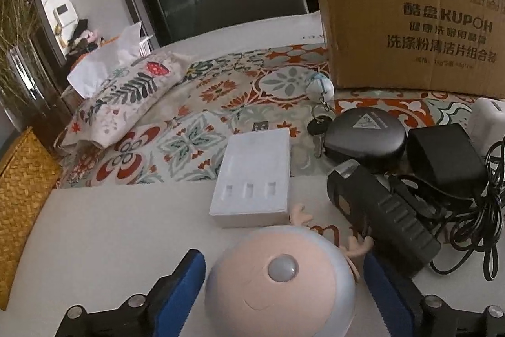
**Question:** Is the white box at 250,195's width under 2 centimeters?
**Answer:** Nope.

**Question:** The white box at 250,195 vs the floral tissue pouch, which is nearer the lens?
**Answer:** The white box.

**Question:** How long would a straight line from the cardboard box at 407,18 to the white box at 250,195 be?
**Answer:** About 19.9 centimeters.

